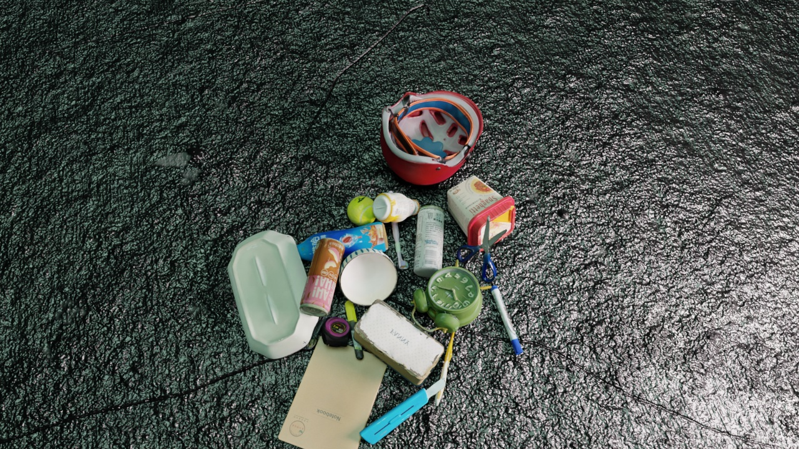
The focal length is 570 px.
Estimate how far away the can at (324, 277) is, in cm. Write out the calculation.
Edge pixels: (331, 238), (313, 316)
True size ~ 15.5 cm
Apparent size = sqrt((331 - 313)**2 + (316 - 238)**2) = 80 px
Depth = focal length * true size / apparent size = 570 * 15.5 / 80 = 110.4 cm
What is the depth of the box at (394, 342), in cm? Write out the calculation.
Edge pixels: (362, 315), (433, 368)
True size ~ 17.1 cm
Apparent size = sqrt((433 - 362)**2 + (368 - 315)**2) = 89 px
Depth = focal length * true size / apparent size = 570 * 17.1 / 89 = 109.5 cm
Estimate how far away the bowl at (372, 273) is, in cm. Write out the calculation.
Edge pixels: (339, 277), (397, 277)
True size ~ 11.7 cm
Apparent size = 397 - 339 = 58 px
Depth = focal length * true size / apparent size = 570 * 11.7 / 58 = 115.0 cm
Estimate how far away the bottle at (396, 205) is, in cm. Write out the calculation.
Edge pixels: (372, 207), (419, 207)
True size ~ 10.1 cm
Apparent size = 419 - 372 = 47 px
Depth = focal length * true size / apparent size = 570 * 10.1 / 47 = 122.5 cm
